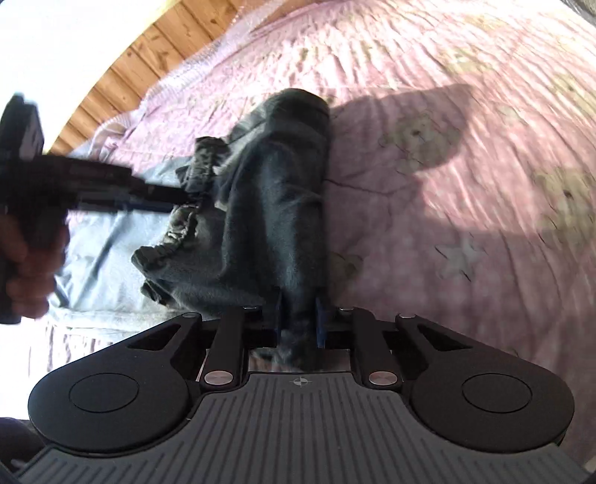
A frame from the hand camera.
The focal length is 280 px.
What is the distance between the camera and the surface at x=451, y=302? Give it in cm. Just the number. 13.8
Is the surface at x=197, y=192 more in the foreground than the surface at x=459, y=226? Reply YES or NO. NO.
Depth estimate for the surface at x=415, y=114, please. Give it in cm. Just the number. 21.3
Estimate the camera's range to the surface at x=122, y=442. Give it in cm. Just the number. 3.4
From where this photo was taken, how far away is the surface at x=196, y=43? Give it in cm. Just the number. 52.3
